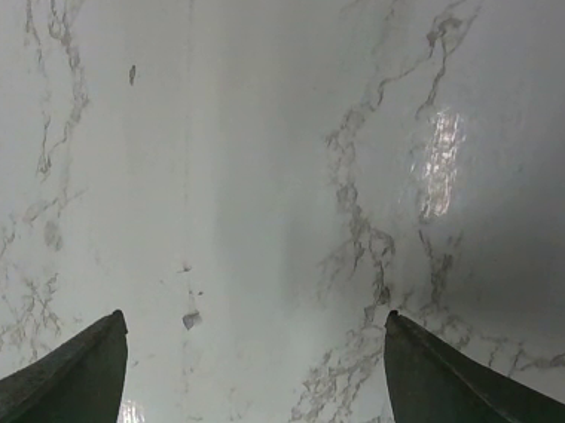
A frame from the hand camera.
### Which one is closer up, the point at (470, 172) or the point at (222, 261)?
point at (470, 172)

### Which one's further back, the point at (263, 95) or the point at (525, 290)?
point at (263, 95)

### Checking: how far is the point at (283, 83) from my camera right now in metres? Digits only.
0.170

